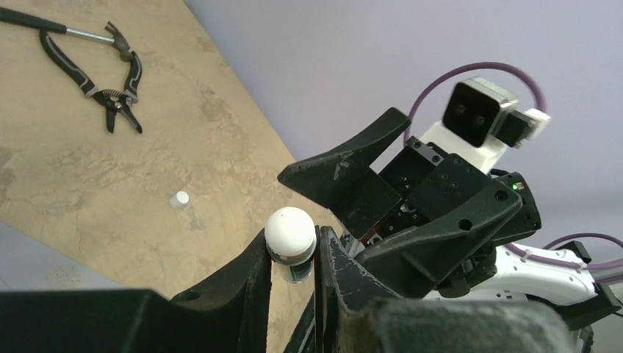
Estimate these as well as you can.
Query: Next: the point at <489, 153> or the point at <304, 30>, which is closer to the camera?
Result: the point at <489, 153>
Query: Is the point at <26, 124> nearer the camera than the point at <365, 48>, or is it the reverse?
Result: the point at <26, 124>
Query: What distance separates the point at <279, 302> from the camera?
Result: around 54.5 centimetres
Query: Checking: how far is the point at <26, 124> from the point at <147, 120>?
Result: around 15.3 centimetres
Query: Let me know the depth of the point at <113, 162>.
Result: around 42.6 centimetres
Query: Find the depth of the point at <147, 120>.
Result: around 49.8 centimetres
